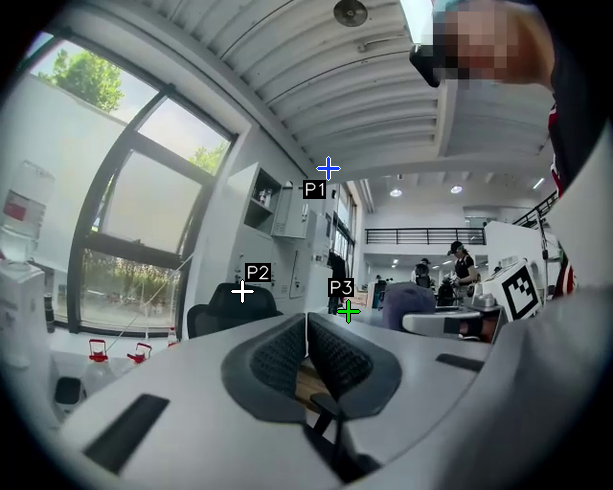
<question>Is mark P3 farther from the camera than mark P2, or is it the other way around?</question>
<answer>mark P3</answer>
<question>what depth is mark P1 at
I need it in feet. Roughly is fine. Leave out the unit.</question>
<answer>7</answer>
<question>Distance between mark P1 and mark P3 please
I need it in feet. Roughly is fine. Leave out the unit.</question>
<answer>13</answer>
